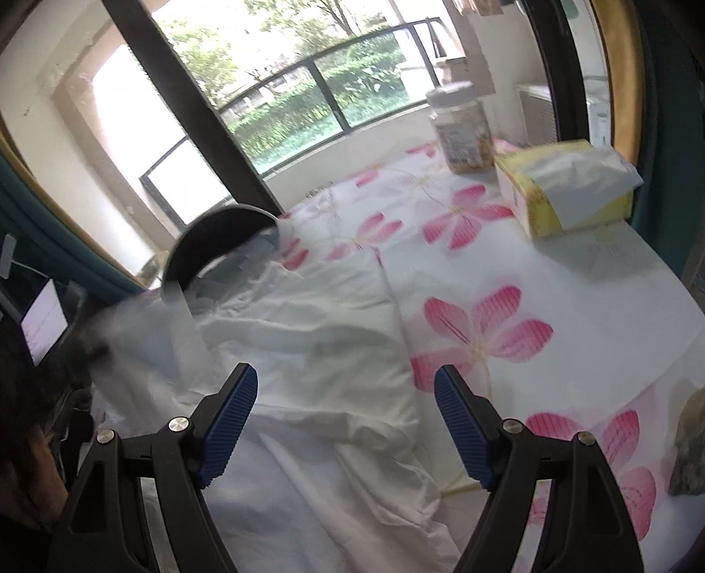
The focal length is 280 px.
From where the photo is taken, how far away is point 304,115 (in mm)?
1643

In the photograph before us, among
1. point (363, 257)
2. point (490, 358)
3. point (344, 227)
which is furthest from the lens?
point (344, 227)

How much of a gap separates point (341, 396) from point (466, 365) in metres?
0.09

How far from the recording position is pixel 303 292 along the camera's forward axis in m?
0.29

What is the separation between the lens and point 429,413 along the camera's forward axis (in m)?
0.15

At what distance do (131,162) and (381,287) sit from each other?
2450 mm

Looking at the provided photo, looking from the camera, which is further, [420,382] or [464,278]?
[464,278]

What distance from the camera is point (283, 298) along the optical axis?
292 millimetres

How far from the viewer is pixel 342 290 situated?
264 mm

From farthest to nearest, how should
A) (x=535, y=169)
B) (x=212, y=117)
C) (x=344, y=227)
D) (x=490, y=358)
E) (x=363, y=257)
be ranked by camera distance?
(x=212, y=117), (x=344, y=227), (x=363, y=257), (x=535, y=169), (x=490, y=358)

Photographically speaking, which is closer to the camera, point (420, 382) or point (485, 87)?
point (420, 382)

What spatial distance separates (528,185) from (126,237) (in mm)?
2247

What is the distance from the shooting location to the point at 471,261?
22.3cm

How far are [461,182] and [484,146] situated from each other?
2.30 inches

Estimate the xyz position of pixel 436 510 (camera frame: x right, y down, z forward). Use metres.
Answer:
(0.047, 0.120, 0.110)

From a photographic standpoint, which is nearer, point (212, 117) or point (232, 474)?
point (232, 474)

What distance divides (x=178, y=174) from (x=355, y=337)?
7.294 feet

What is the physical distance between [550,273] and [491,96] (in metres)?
2.06

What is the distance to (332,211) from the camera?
40.9 cm

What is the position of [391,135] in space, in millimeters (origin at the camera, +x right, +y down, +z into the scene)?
(272, -1026, 1702)

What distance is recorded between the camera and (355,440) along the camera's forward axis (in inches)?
6.02

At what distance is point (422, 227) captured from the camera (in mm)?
285

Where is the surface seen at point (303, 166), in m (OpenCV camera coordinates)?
(-0.329, -0.817, 1.768)
